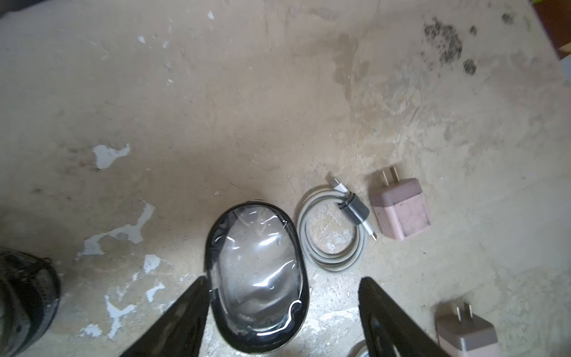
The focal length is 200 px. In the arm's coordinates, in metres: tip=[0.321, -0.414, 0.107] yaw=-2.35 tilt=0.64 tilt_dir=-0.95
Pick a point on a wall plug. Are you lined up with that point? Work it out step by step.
Wall plug: pixel (400, 208)
Spot straight below the gripper: (270, 251)
Offset right in the picture ≈ 0.116 m
Offset up in the picture ≈ 0.036 m
Picture right, in the arm's axes = (cos(yaw), sin(yaw)) = (cos(-2.35), sin(-2.35)) = (-0.703, -0.711)
Picture up, in the arm's axes = (-sin(yaw), cos(yaw)) = (0.711, -0.703)
Move = offset right × picture right + offset up × picture up = 0.116 × (-0.703, -0.711) + 0.036 × (0.711, -0.703) = (-0.056, -0.108) m
Target = tip + move = (0.321, -0.414) + (-0.056, -0.108) = (0.265, -0.522) m
Length of the move = √((-0.056)² + (-0.108)²) = 0.122 m
Lined up (within 0.02 m)? 0.122 ≥ 0.02, so no
